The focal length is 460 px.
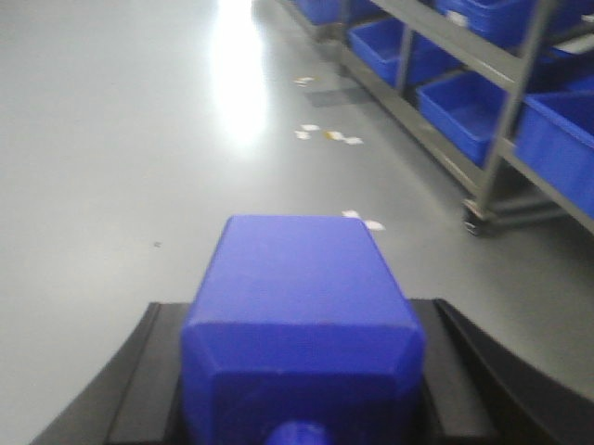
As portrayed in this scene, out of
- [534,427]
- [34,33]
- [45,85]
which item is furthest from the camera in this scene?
[34,33]

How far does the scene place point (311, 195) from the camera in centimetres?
177.3

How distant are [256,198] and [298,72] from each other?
108.7 cm

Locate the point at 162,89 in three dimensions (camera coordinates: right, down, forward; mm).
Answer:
(-673, -596, 2339)

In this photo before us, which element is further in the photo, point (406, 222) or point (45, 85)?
point (45, 85)

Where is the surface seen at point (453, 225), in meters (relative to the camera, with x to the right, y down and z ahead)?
(0.557, 0.067, 1.636)

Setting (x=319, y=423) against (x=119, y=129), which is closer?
(x=319, y=423)

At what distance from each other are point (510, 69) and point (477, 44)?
0.17 m

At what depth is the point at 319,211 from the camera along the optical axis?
1.70 meters

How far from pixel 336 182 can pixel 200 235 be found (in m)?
0.58

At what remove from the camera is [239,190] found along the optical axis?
177.3 centimetres

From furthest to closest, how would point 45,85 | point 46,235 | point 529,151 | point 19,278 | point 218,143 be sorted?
1. point 45,85
2. point 218,143
3. point 46,235
4. point 19,278
5. point 529,151

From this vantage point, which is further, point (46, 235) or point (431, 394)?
point (46, 235)

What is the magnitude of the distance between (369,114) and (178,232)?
1.12m

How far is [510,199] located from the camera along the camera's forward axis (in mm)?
1619

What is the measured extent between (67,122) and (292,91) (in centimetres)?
107.2

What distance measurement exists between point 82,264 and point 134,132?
29.37 inches

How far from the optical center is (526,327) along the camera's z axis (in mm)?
1326

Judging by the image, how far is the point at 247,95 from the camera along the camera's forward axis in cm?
232.8

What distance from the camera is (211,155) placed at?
1.92 meters

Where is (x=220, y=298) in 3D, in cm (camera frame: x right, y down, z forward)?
(-1.5, 1.8, 9.2)

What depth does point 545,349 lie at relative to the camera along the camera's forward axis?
50.03 inches

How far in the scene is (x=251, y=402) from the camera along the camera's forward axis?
81 mm
